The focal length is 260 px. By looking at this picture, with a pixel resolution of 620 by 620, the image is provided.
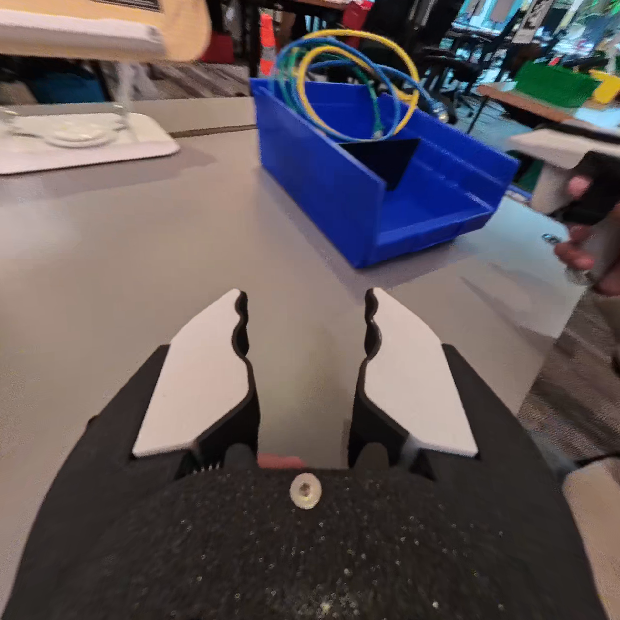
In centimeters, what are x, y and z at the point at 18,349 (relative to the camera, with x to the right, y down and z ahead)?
(-20.5, 2.8, 18.3)

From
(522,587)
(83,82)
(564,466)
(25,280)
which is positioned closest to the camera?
(522,587)

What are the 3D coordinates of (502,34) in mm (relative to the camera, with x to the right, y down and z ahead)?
(2273, -3257, 3074)

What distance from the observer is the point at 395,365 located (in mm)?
81

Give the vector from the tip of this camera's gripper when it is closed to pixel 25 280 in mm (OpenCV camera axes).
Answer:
(-238, -14, 75)

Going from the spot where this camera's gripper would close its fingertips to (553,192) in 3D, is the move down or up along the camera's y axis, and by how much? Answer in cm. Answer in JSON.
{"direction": "up", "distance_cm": 9.5}

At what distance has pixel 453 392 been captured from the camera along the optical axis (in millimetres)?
73

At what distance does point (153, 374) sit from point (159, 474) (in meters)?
0.032

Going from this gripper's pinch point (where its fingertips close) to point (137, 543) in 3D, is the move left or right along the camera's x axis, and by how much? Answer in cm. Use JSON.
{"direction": "left", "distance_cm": 2.7}

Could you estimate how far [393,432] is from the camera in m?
0.064

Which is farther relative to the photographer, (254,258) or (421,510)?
(254,258)

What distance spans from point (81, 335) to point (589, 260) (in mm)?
443

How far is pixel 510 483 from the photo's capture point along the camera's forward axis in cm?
5.4

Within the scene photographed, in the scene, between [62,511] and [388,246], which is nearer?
[62,511]

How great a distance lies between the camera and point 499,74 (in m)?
3.455

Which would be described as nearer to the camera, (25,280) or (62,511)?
(62,511)

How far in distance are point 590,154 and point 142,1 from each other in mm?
456

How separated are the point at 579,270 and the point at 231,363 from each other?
34.0 cm

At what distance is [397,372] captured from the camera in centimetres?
7.9

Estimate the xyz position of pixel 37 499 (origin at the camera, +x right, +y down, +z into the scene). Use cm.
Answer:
(-14.4, 10.0, 13.8)

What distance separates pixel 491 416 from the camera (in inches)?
2.61

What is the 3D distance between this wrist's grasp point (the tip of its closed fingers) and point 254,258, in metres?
0.154

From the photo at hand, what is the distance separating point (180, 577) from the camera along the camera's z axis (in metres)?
0.039

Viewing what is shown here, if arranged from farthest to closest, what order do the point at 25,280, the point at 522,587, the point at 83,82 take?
the point at 83,82 > the point at 25,280 > the point at 522,587

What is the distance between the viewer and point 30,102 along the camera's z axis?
6.083 feet

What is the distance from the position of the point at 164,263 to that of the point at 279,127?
0.702 ft

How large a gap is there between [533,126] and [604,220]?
1.512 meters
